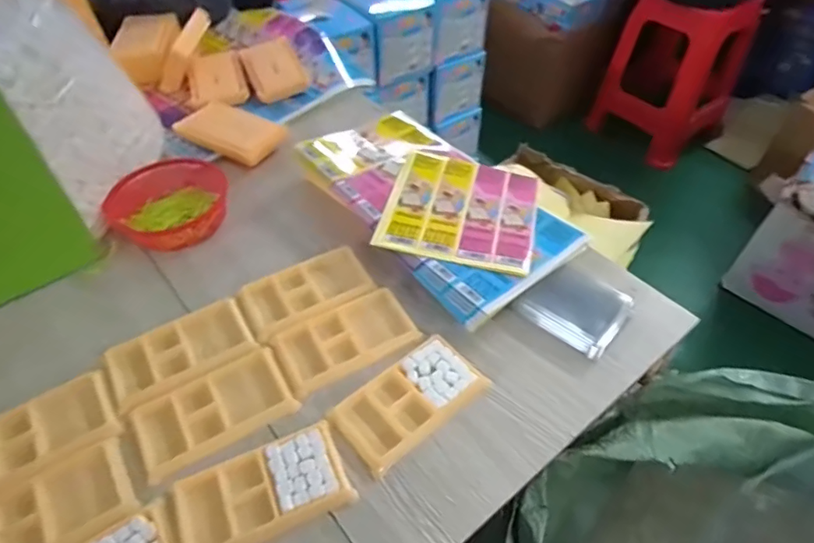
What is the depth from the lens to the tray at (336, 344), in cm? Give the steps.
Opposite edges: (282, 371), (404, 310)
True size across the view ≈ 13.8 cm
Apparent size = sqrt((404 - 282)^2 + (371 - 310)^2) = 136 px
Focal length ≈ 510 px
Distance from the camera = focal length * true size / apparent size = 510 * 13.8 / 136 = 51.8 cm
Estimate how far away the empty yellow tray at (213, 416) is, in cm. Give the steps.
Opposite edges: (139, 454), (283, 376)
True size across the view ≈ 15.0 cm
Apparent size = sqrt((283 - 139)^2 + (454 - 376)^2) = 164 px
Distance from the camera = focal length * true size / apparent size = 510 * 15.0 / 164 = 46.6 cm
